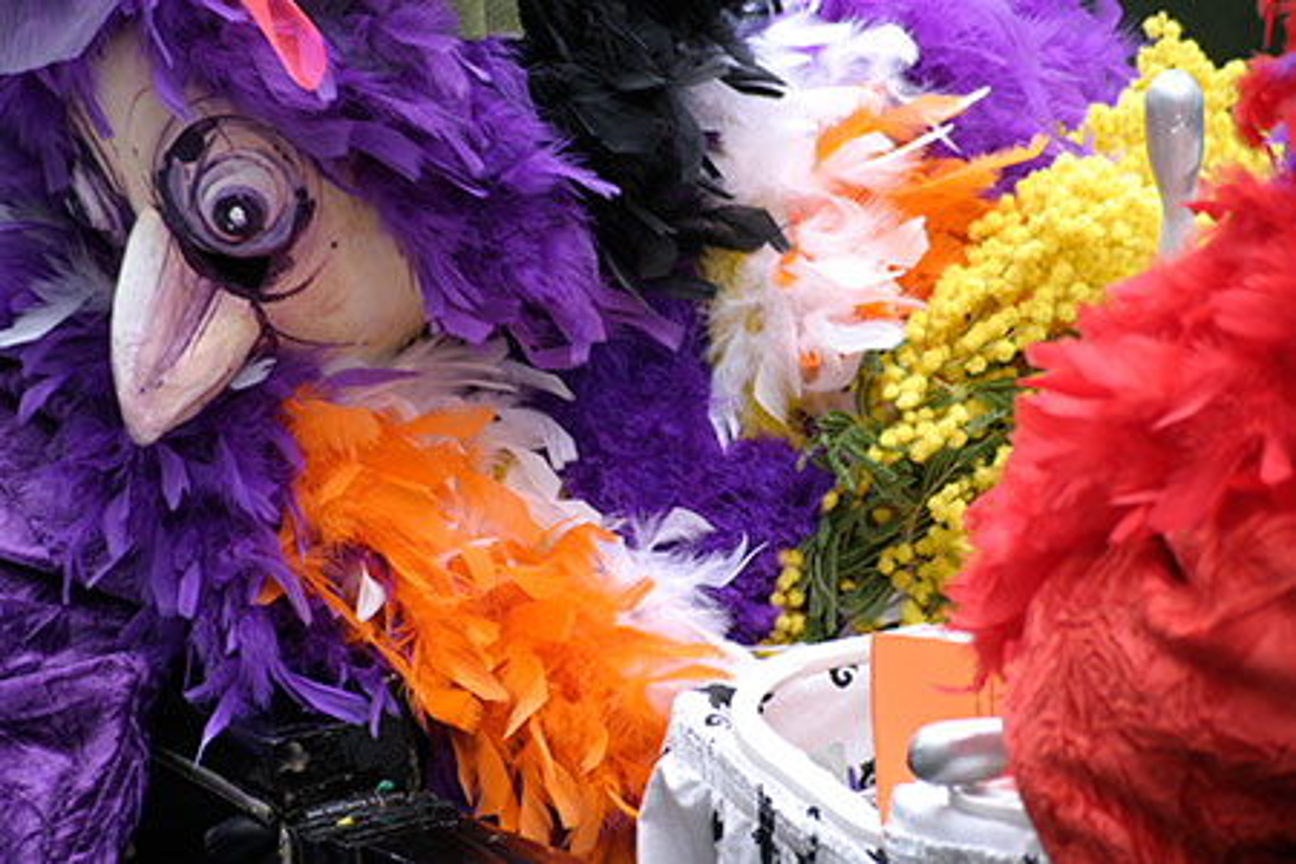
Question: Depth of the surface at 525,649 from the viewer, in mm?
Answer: Its depth is about 1496mm.

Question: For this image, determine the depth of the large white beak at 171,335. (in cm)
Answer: Roughly 144.8cm.

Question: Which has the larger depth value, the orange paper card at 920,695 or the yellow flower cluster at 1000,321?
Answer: Looks like the yellow flower cluster.

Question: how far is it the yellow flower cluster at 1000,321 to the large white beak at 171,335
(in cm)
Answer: Approximately 49.7cm.

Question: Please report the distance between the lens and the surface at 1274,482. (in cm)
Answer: I'd say 86.0cm.

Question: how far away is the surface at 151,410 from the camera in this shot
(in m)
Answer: Close to 1.442m.

